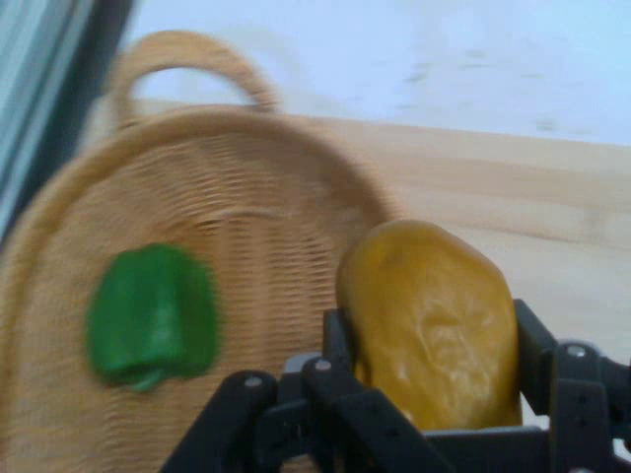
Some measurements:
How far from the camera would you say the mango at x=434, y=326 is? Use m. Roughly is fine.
0.15
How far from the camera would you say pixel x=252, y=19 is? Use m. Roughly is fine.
0.47
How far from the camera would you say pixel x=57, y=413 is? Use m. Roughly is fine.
0.37
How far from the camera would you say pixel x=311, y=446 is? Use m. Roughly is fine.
0.13
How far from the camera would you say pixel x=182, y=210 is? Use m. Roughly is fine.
0.41
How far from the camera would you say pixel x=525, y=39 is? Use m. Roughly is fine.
0.42
